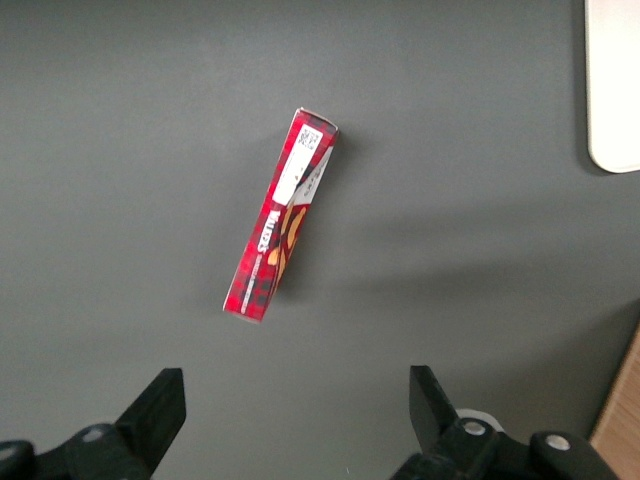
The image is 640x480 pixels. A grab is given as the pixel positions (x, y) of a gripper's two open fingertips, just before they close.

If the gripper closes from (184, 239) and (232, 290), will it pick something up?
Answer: No

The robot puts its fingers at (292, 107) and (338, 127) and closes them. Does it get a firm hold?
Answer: No

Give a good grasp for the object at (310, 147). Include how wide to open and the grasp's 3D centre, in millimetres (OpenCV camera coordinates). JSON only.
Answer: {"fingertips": [[253, 208], [297, 227]], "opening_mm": 48, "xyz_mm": [-48, -27, 389]}

